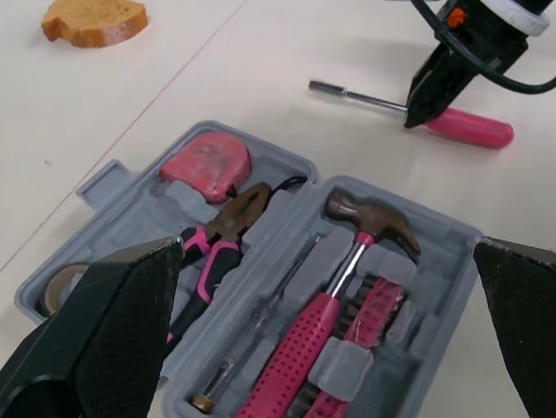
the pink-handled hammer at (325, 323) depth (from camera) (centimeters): 25
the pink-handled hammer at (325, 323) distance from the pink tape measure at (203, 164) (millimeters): 157
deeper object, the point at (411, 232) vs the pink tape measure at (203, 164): pink tape measure at (203, 164)
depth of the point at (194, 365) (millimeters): 237
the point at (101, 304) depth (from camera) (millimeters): 65
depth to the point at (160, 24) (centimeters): 51
